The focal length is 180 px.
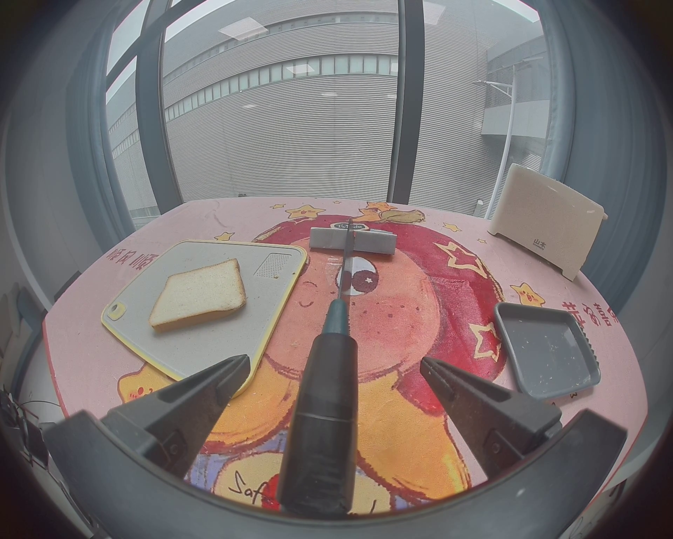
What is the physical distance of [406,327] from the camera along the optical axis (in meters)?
0.151

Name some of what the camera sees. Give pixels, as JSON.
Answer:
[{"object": "grey square plate", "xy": [546, 348]}]

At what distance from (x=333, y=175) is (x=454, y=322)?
80.9 cm

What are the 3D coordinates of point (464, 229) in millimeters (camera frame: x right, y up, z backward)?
(267, 82, -325)

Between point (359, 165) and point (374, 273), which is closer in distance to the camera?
point (374, 273)

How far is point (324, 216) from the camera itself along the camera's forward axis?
13.66 inches

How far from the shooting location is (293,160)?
77.7cm

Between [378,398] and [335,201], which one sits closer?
[378,398]

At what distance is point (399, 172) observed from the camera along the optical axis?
1.959 feet

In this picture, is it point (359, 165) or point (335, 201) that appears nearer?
point (335, 201)

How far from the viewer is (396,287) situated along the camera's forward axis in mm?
191

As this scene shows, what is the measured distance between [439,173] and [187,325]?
91.4cm

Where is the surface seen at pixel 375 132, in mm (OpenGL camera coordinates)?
(168, 565, -641)

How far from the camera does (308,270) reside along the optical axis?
212mm

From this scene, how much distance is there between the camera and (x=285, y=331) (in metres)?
0.146

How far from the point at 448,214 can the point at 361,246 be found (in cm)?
29.5

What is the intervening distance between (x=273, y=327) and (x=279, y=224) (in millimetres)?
220

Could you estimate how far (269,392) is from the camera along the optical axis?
0.106 metres
